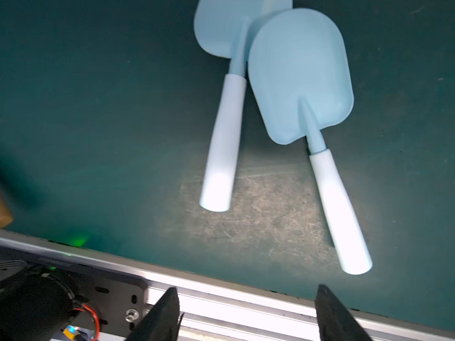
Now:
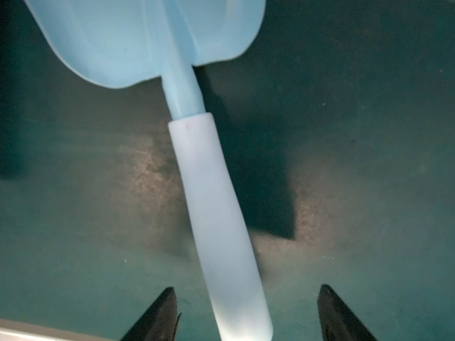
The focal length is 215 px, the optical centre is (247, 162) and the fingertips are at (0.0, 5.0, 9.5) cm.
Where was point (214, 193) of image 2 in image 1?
[334, 186]
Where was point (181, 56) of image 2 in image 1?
[315, 126]
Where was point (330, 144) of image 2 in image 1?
[388, 155]
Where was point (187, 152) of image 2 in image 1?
[320, 168]
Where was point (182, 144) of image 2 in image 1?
[317, 166]
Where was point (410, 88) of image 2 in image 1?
[427, 120]
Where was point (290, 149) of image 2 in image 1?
[367, 160]
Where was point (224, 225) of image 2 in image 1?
[341, 205]
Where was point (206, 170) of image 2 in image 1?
[329, 175]
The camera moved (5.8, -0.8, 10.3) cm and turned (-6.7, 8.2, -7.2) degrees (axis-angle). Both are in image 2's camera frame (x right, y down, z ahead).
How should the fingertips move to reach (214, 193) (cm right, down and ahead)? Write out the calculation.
Same point in image 1: (334, 186)
Lens distortion: small
Without the rotation = (334, 186) rotated by (6.7, -8.2, 7.2) degrees = (298, 169)
Disparity in x = 298 - 214 = 84 px
Pixels from centre = 298 - 247 = 51 px
Depth = (focal length * move right - pixels from centre * move ahead) / disparity = (215 * 5.8 - 51 * 10.3) / 84 = (1247 - 525.3) / 84 = 721.7 / 84 = 8.6 cm
Right of the camera = (x - centre x) * depth / focal length = (214 - 247) * 8.6 / 215 = -1.3 cm
Down from the camera = (y - centre y) * depth / focal length = (193 - 162) * 8.6 / 215 = 1.2 cm
From the fingertips = (right, down, depth) - fingertips = (-1.3, 1.2, 8.6) - (0.0, 5.0, 9.5) = (-1.3, -3.8, -0.9) cm
Between the fingers? no
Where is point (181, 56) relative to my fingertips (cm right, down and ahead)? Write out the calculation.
Same point in image 1: (315, 126)
Lens distortion: small
Without the rotation = (315, 126) rotated by (6.7, -8.2, 7.2) degrees = (289, 108)
Disparity in x = 289 - 181 = 108 px
Pixels from centre = 289 - 247 = 42 px
Depth = (focal length * move right - pixels from centre * move ahead) / disparity = (215 * 5.8 - 42 * 10.3) / 108 = (1247 - 432.6) / 108 = 814.4 / 108 = 7.5 cm
Right of the camera ~ -2.4 cm
Down from the camera ~ -3.5 cm
From the fingertips = (right, down, depth) - fingertips = (-2.4, -3.5, 7.5) - (0.0, 5.0, 9.5) = (-2.4, -8.5, -2.0) cm
Between the fingers? no
